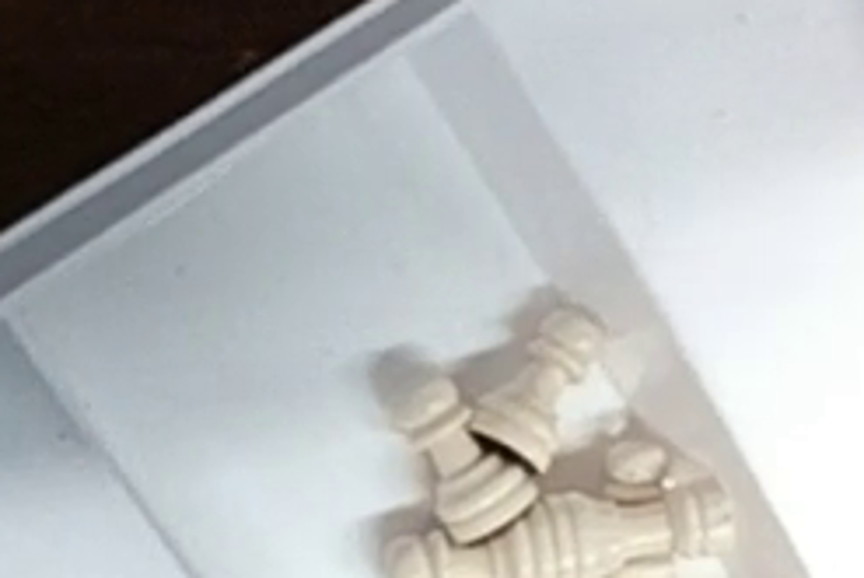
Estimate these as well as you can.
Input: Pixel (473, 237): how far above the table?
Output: Its height is 0.0 cm.
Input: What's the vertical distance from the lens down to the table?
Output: It's 19.2 cm up.
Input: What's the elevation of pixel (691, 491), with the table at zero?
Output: Its height is 1.5 cm.
